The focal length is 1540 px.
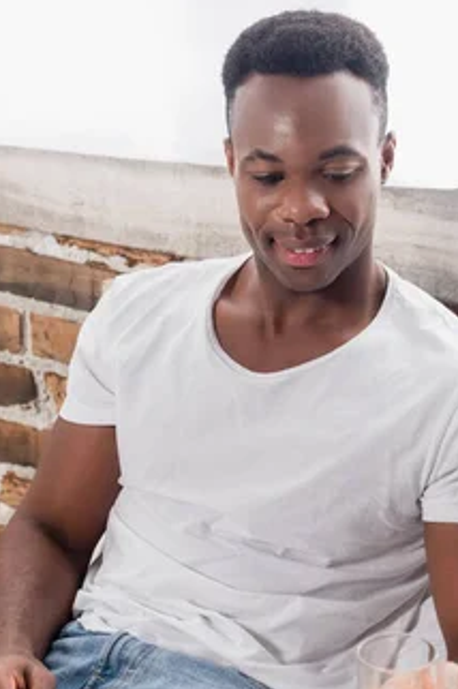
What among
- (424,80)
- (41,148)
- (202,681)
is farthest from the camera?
(41,148)

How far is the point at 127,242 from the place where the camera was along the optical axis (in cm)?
218

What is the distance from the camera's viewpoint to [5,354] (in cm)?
235

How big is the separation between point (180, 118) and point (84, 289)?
1.01ft

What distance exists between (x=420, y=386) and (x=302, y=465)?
0.15 m

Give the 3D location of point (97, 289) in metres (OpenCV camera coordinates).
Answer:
(-0.19, -0.08, 2.23)

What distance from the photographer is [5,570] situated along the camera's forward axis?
1.73m

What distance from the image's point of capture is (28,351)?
2.33 m

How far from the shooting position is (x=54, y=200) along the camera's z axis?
7.33 feet

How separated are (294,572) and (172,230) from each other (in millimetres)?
692

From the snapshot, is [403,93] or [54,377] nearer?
[403,93]

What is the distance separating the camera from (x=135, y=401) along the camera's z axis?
1694mm

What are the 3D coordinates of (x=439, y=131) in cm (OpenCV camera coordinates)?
(25, -26, 187)

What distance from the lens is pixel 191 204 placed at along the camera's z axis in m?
2.11

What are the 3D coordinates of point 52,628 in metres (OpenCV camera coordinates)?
(-0.20, 0.31, 1.70)

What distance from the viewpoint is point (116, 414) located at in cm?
173

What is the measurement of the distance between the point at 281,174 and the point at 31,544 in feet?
1.70

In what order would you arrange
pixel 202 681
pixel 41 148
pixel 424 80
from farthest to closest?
1. pixel 41 148
2. pixel 424 80
3. pixel 202 681

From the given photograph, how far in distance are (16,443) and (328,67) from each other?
993 millimetres

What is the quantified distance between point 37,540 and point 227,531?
0.27 m

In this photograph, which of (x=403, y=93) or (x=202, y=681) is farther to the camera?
(x=403, y=93)

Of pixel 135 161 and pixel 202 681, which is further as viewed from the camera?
pixel 135 161

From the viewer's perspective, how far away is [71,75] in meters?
2.17
